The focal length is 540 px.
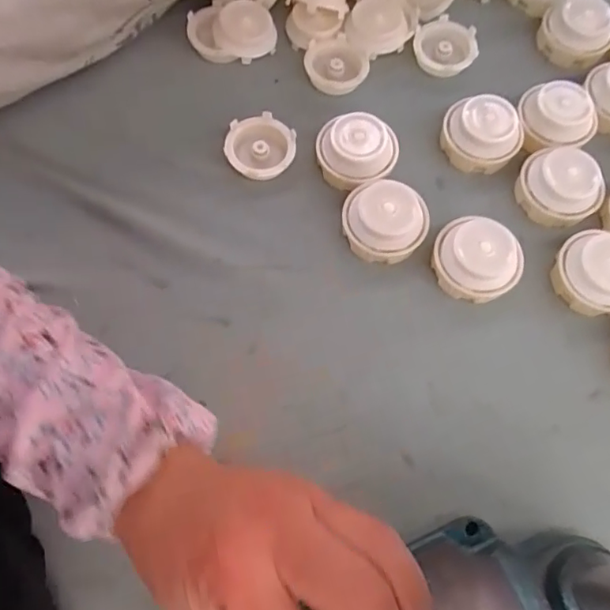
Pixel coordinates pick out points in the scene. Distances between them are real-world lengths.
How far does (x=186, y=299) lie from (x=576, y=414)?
11.24 inches

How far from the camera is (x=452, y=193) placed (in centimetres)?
43.9

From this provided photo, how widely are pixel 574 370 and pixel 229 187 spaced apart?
0.292 metres

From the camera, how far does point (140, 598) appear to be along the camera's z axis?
32.3 cm

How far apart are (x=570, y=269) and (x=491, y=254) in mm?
64

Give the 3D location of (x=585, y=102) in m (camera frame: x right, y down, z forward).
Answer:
(0.223, -0.161, 0.429)

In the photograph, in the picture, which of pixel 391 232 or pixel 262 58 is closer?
pixel 391 232

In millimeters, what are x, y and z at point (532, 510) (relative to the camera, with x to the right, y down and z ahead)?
(147, 133, 348)

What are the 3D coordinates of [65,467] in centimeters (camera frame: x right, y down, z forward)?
(-11.4, 7.7, 25.7)

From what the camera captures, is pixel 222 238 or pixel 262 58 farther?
pixel 262 58

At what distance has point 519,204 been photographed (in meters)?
0.434

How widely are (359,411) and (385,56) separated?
1.024 feet

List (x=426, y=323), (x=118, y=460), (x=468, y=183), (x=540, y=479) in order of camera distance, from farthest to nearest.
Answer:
(x=468, y=183), (x=426, y=323), (x=540, y=479), (x=118, y=460)

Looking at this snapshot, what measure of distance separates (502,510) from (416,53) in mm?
374

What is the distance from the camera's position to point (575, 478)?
35.5 cm

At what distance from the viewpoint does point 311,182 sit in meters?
0.439

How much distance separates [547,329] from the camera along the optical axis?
399 millimetres

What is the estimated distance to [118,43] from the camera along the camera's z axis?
451mm

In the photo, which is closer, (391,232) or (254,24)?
(391,232)

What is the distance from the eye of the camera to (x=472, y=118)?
41.2 centimetres

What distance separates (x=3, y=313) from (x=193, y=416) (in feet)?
0.380

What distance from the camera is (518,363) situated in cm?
38.8

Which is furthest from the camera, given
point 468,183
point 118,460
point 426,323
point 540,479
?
point 468,183
